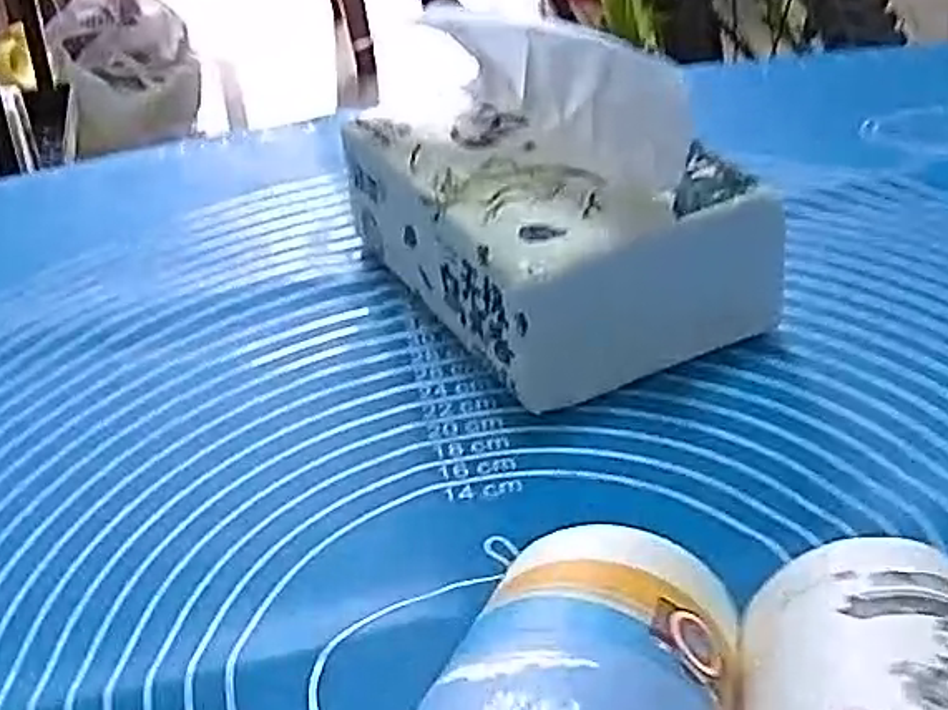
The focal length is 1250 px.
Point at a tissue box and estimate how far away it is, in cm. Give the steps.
Pixel: (561, 287)
Endpoints: (543, 411), (565, 171)
Size in the image = sqrt((565 - 543)**2 + (411 - 171)**2) = 241 px
Real size ~ 6.8 cm
Distance from the camera = focal length * real size / size in the image = 1250 * 6.8 / 241 = 35.3 cm
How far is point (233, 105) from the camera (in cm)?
170.0
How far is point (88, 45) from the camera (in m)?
1.559
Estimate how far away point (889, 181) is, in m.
0.445
